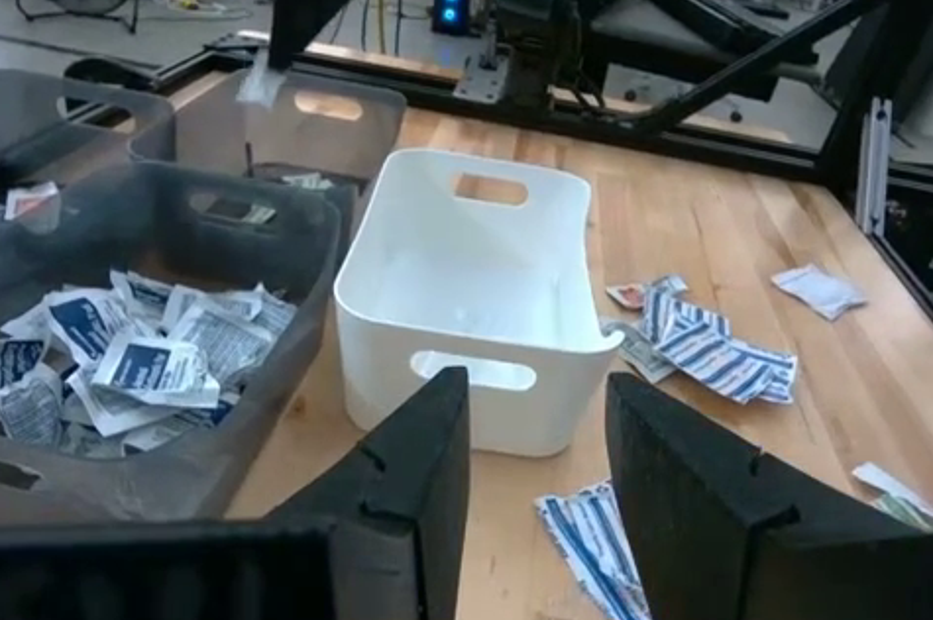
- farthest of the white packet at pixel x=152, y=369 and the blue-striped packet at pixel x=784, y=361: blue-striped packet
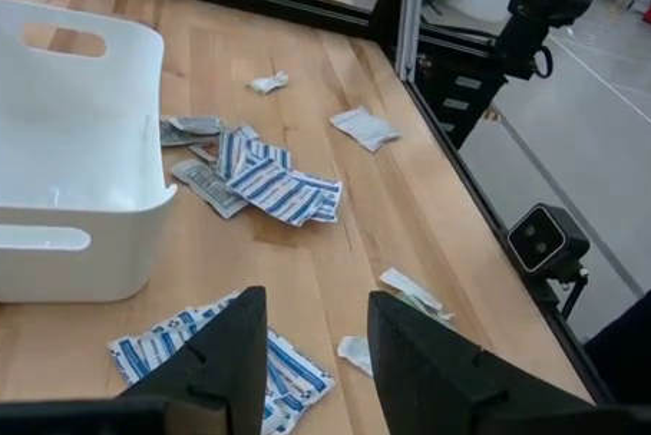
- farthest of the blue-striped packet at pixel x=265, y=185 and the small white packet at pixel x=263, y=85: small white packet
